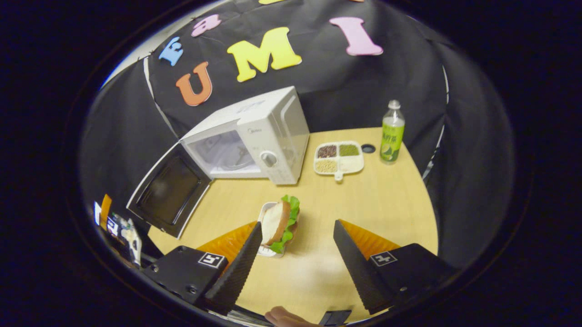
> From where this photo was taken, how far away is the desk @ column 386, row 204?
It's roughly 30.0 cm from the lens.
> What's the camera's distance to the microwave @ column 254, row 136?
Around 31.9 cm.
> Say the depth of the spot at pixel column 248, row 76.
Depth: 54.2 cm.
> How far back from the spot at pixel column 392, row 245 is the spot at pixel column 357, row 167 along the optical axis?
About 33.9 cm further away.
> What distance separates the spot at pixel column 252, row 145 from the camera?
Somewhere near 34.2 cm.
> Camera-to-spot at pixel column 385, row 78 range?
The camera is 41.5 cm from the spot at pixel column 385, row 78.
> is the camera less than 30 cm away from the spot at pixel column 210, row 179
no
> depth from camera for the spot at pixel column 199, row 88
Close to 58.0 cm.
